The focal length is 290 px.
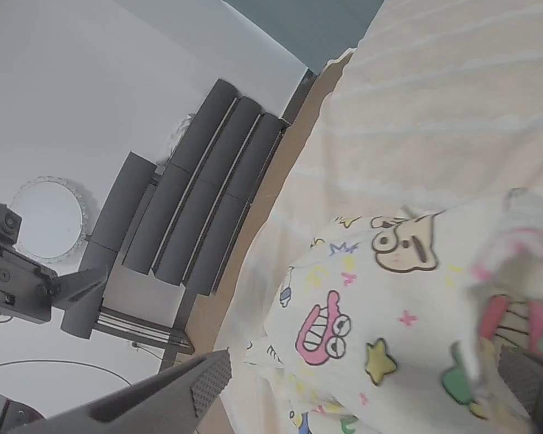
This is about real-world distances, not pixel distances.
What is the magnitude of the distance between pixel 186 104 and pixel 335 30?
1.05 meters

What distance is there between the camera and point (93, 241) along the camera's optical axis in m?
1.46

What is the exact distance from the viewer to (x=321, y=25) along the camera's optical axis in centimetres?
157.6

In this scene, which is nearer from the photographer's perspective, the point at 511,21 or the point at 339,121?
the point at 511,21

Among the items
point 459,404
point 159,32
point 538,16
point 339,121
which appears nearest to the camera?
point 459,404

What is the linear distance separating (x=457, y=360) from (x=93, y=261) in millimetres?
1727

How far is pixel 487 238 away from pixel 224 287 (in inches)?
66.00

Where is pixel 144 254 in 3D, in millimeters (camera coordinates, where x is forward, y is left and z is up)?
(1560, 692, -199)

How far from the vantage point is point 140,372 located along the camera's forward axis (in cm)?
174.0

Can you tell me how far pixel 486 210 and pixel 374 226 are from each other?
9.5cm

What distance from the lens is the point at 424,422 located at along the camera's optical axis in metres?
0.09

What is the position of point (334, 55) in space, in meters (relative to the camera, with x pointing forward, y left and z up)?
(1.778, -0.384, 1.111)

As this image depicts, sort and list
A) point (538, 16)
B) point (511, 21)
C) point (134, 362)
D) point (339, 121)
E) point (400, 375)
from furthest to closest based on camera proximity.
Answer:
point (134, 362) → point (339, 121) → point (511, 21) → point (538, 16) → point (400, 375)

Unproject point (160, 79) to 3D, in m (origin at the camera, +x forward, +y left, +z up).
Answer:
(1.704, 0.728, 0.831)

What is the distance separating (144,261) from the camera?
61.44 inches

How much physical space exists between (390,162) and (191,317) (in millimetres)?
1992

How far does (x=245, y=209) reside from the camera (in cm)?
178.6

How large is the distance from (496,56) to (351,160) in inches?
7.81

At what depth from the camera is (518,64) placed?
0.17 m

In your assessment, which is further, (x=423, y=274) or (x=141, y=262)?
(x=141, y=262)

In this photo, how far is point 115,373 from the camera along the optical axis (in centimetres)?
166.5

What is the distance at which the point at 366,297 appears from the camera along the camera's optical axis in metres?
0.15
